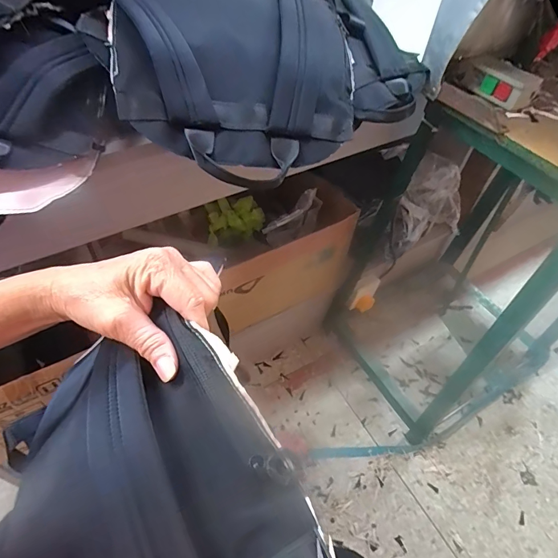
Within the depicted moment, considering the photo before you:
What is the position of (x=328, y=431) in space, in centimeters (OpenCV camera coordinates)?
(13.1, 41.2, 103.5)

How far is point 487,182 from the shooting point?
3.631ft

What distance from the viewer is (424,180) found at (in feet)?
3.430

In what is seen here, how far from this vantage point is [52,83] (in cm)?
39.2

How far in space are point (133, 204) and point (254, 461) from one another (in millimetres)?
421

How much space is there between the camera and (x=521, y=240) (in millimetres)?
1335

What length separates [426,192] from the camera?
3.467ft

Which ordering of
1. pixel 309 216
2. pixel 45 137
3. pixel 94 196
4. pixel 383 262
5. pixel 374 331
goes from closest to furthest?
1. pixel 45 137
2. pixel 94 196
3. pixel 309 216
4. pixel 383 262
5. pixel 374 331

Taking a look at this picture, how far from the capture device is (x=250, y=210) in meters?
1.008

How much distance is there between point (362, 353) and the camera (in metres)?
1.187

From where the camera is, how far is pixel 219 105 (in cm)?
42.8

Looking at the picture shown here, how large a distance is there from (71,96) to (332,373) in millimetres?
956

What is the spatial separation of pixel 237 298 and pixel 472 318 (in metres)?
0.846

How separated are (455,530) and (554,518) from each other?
0.254 meters

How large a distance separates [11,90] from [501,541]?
1.231m

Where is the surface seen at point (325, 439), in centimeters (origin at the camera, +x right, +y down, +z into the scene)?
(12.2, 42.7, 102.1)

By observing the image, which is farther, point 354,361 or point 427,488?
point 354,361

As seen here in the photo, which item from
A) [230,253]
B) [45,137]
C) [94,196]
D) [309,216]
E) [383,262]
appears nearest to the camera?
[45,137]

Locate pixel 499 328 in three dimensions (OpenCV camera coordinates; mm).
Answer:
(383, 86, 678)

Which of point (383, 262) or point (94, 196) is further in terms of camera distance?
point (383, 262)

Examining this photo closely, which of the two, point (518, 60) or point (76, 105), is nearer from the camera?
point (76, 105)

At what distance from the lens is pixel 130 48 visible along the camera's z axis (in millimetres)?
418

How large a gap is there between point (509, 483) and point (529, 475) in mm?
64
